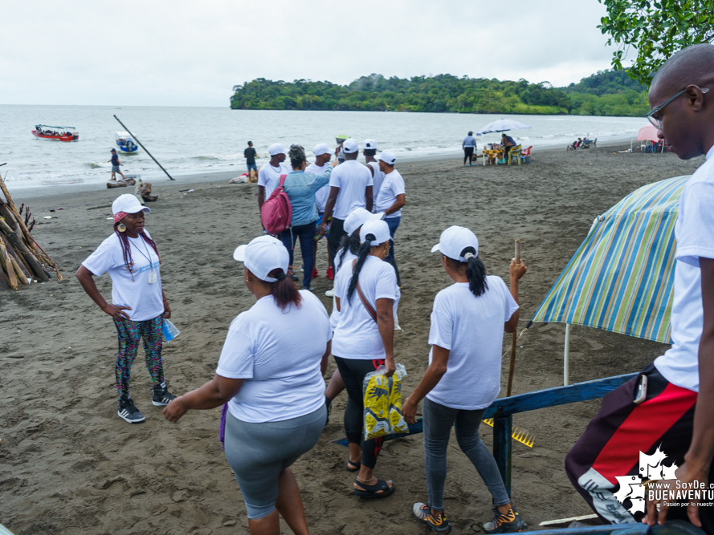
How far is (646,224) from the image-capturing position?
360 cm

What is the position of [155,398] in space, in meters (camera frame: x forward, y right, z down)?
(4.97, -1.94, 1.26)

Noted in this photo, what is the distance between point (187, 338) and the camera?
21.2 ft

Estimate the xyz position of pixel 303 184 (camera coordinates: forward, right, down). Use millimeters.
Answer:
(7001, -725, -1125)

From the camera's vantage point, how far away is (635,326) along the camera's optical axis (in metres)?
3.65

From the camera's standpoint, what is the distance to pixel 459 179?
19650mm

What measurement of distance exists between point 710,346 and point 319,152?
6561 millimetres

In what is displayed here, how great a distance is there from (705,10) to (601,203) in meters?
8.68

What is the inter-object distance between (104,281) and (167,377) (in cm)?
431

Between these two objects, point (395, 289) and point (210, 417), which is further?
point (210, 417)

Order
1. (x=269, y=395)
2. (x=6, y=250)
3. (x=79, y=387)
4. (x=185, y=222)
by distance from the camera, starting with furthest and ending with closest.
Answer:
(x=185, y=222), (x=6, y=250), (x=79, y=387), (x=269, y=395)

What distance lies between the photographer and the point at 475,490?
12.2 ft

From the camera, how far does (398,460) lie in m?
4.11

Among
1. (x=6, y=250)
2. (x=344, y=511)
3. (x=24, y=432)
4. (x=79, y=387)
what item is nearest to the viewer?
(x=344, y=511)

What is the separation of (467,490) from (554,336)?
115 inches

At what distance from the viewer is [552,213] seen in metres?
12.6

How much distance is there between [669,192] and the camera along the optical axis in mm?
3619

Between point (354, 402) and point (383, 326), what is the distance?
2.11 feet

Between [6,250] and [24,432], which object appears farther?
[6,250]

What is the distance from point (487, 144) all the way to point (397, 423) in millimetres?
26293

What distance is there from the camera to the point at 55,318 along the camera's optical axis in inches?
288

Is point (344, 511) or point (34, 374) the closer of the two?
point (344, 511)

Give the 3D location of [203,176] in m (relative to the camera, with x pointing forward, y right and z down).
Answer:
(26.69, -7.90, -4.72)
